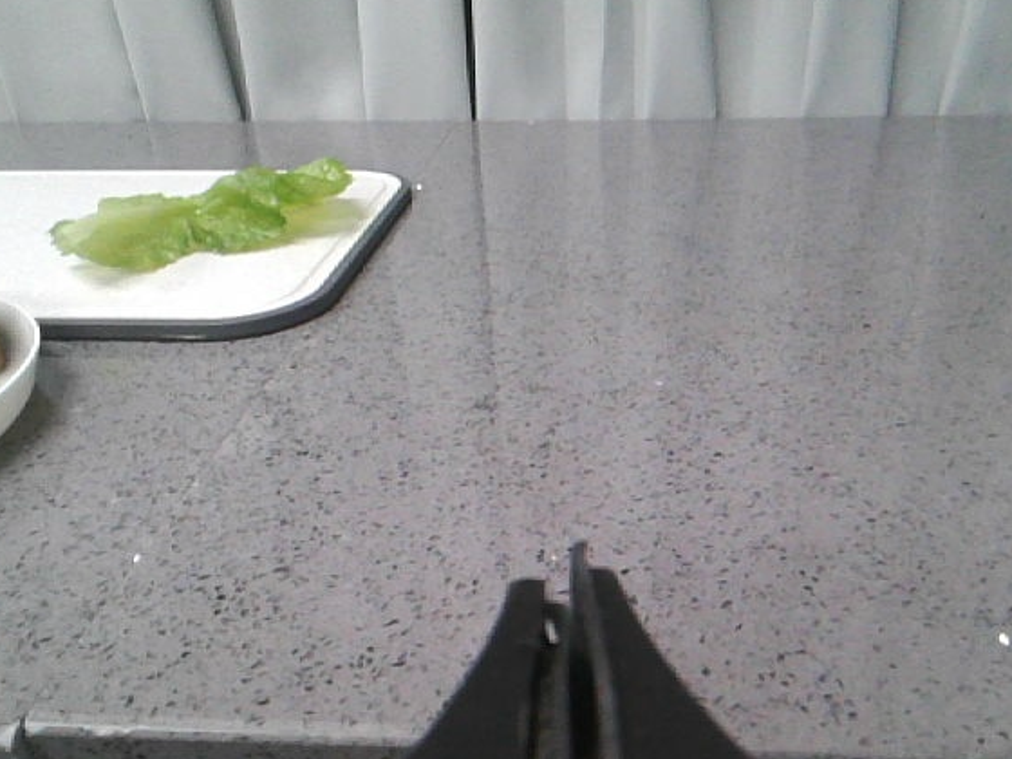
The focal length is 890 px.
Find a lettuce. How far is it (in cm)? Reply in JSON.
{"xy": [140, 232], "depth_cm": 43.1}
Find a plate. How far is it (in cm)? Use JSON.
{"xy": [18, 340], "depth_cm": 34.2}
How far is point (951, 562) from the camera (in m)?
0.238
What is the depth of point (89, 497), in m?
0.274
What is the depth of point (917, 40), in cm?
69.3
